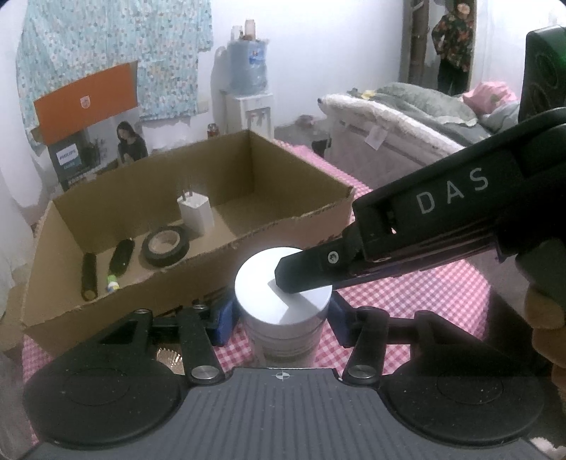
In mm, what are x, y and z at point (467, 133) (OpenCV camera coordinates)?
(572, -311, 638)

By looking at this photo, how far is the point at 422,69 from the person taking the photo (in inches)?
84.60

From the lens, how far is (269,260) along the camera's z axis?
142 millimetres

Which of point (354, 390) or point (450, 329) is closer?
point (354, 390)

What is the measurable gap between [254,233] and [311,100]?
7.300ft

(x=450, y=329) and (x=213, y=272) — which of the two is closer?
(x=450, y=329)

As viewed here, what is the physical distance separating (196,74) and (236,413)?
1909 mm

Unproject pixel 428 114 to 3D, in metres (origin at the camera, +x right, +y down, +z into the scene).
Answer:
(0.451, -0.373, 0.676)

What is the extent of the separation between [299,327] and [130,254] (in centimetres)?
29.8

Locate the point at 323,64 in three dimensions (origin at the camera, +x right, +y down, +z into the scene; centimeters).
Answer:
(34.3, -144.9, 191.9)

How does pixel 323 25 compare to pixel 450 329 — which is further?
pixel 323 25

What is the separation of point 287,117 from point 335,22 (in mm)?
993

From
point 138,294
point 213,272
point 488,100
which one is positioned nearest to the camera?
point 138,294

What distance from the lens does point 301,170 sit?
287 mm

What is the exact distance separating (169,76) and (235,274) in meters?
1.745

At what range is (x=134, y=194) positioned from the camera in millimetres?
321

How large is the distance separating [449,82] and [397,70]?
613mm

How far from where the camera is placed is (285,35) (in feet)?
5.274

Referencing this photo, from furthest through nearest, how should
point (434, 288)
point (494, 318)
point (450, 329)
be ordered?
point (494, 318)
point (434, 288)
point (450, 329)

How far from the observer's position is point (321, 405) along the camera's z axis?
53mm

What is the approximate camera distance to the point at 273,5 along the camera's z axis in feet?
4.601

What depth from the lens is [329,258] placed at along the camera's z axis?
10.4 centimetres

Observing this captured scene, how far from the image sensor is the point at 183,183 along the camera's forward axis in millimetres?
357
